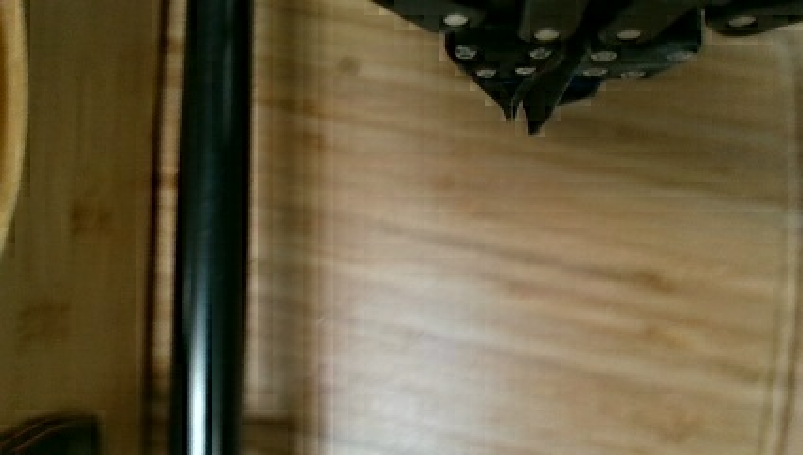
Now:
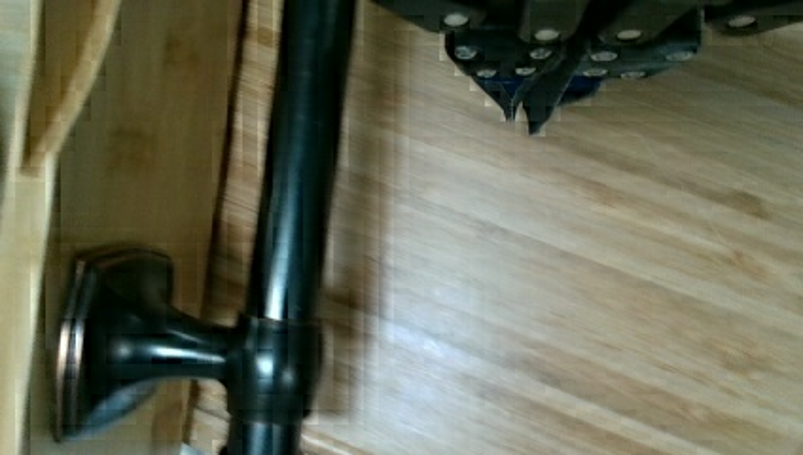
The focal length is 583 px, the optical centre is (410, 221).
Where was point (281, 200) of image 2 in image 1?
[194, 356]
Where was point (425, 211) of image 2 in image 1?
[353, 325]
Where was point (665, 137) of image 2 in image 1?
[565, 226]
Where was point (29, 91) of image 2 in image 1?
out of view
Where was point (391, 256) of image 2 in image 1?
[325, 375]
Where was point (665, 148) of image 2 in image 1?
[567, 236]
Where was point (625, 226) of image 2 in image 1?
[543, 314]
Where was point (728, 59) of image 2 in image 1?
[609, 148]
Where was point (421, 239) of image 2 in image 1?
[353, 354]
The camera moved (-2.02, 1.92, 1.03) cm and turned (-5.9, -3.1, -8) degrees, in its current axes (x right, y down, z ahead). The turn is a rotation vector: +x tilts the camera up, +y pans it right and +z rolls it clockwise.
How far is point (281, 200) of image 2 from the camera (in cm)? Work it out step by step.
In image 1: (194, 356)
Lens distortion: small
Without the rotation = (194, 356) rotated by (5.9, 3.1, 8) degrees = (220, 264)
Disparity in y = 264 − 200 = 64 px
Pixels from centre = 264 − 221 = 43 px
Depth = (focal length × move down − pixels from centre × move ahead) / disparity = (583 × 1.92 − 43 × 1.03) / 64 = (1119.36 − 44.29) / 64 = 1075.07 / 64 = 16.8 cm
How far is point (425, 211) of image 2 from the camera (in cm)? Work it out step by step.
In image 1: (353, 325)
Lens distortion: small
Without the rotation = (353, 325) rotated by (5.9, 3.1, 8) degrees = (376, 257)
Disparity in x = 376 − 425 = -49 px
Pixels from centre = 376 − 410 = -34 px
Depth = (focal length × move right − pixels from centre × move ahead) / disparity = (583 × (-2.02) − (-34) × 1.03) / (-49) = (-1177.66 − (-35.02)) / (-49) = -1142.64 / (-49) = 23.3 cm
